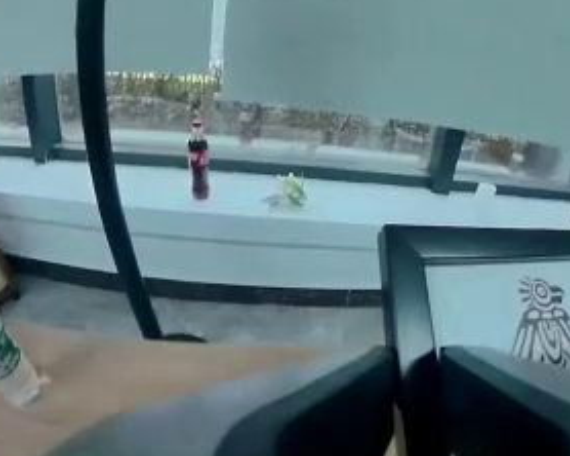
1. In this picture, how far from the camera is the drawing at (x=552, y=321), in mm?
around 101 millimetres
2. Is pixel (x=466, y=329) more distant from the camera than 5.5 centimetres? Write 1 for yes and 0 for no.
1
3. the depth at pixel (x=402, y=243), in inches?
around 4.8 inches
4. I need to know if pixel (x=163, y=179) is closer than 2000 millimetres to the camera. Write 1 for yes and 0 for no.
1
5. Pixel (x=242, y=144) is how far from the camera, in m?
around 1.204 metres
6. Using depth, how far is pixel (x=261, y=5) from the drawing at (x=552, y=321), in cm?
around 100.6 centimetres
